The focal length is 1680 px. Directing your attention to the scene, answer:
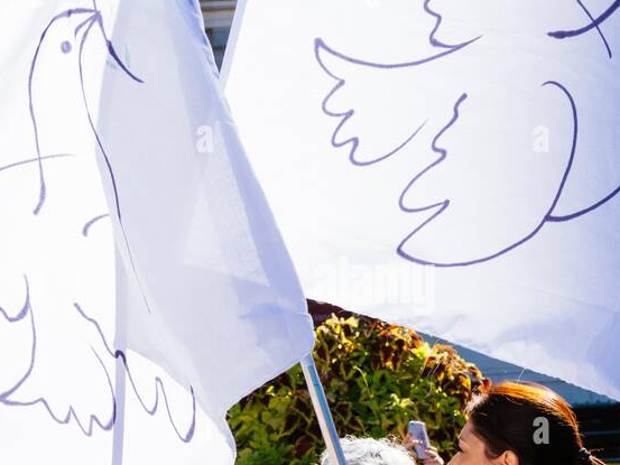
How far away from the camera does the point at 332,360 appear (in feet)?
31.4

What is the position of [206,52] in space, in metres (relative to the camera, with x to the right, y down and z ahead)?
(-0.19, -0.34, 3.22)

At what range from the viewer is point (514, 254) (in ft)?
10.7

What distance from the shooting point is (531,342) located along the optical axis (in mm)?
3171

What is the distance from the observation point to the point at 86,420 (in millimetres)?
3022

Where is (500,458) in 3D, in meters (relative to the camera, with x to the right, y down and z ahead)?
(0.45, 0.53, 3.89)

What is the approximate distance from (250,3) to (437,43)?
0.40m

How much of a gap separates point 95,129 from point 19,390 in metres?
0.56

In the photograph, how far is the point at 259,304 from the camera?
299 centimetres

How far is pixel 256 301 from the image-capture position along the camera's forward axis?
299cm

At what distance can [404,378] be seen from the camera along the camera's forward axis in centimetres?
956

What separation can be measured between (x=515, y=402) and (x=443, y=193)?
2.54 ft

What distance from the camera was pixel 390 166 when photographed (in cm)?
340

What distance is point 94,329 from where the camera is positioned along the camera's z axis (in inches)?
123

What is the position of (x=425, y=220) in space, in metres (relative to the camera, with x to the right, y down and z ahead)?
(0.23, -0.02, 3.34)
